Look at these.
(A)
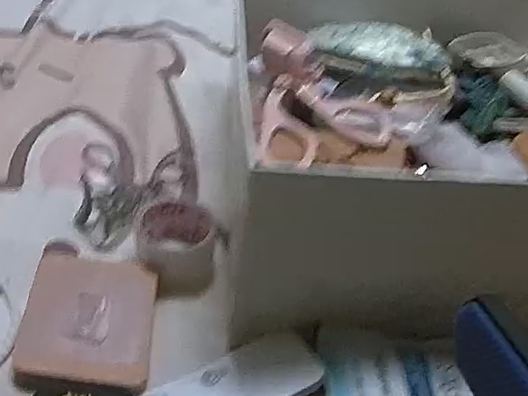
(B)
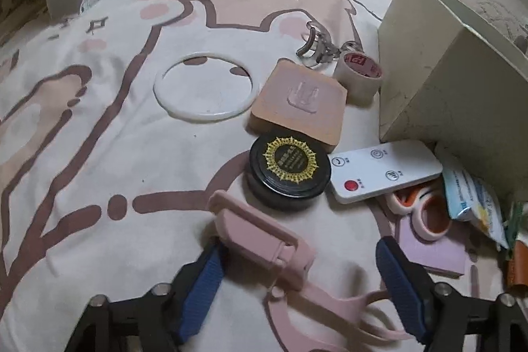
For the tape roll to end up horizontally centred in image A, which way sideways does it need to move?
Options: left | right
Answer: right
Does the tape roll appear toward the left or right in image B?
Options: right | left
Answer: right
